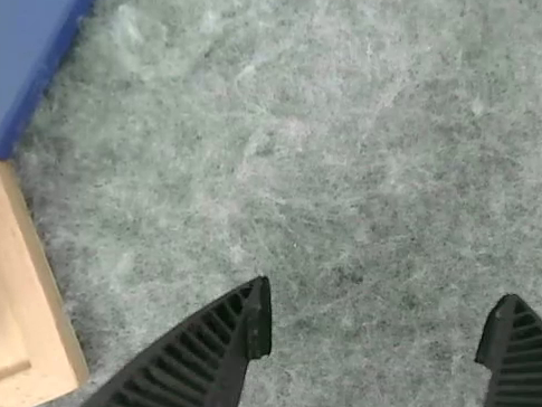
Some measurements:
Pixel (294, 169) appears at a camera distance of 0.15 m.
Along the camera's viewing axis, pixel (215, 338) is 0.11 m out.
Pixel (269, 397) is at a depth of 0.15 m.
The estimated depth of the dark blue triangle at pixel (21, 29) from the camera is 0.15 m.
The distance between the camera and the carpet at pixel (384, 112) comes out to 0.15 m.
